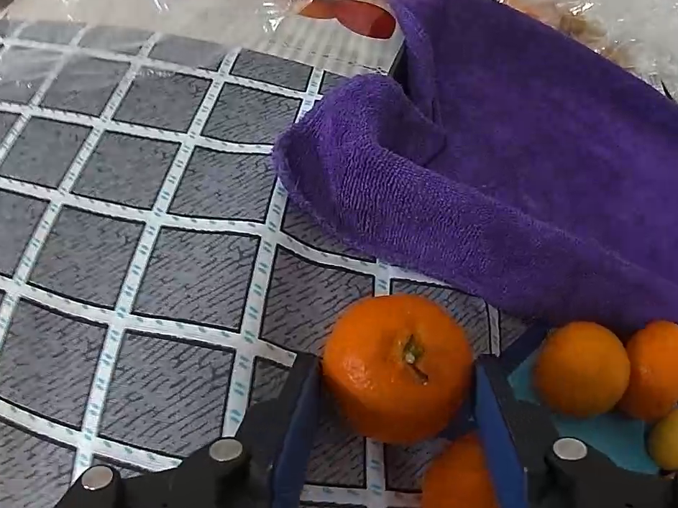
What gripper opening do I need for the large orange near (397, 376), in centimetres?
roughly 3.9 cm
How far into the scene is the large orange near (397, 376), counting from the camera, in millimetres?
Around 105 mm.
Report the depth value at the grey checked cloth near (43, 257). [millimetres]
I'd say 113 mm.
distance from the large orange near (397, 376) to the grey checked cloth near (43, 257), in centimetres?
It's about 12.2 cm.
